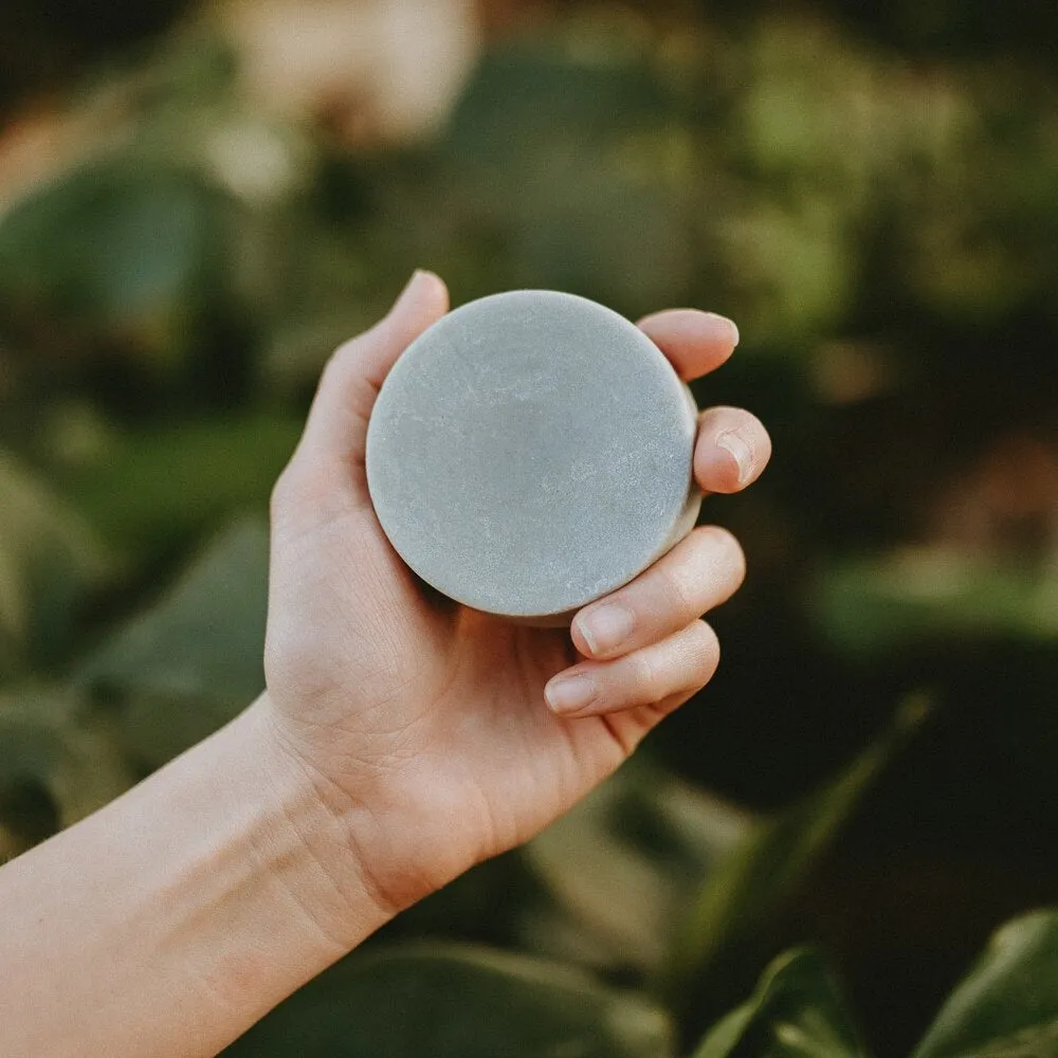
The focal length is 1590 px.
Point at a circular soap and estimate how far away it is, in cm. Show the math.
Location: (532, 455)
Opposite edges: (370, 490), (694, 420)
Apparent size = sqrt((694 - 370)**2 + (490 - 420)**2) = 331 px
Physical size ~ 7.2 cm
Depth = focal length * physical size / apparent size = 1590 * 7.2 / 331 = 34.6 cm
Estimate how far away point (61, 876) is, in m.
0.354
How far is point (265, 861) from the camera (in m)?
0.363
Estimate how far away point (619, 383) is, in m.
0.346
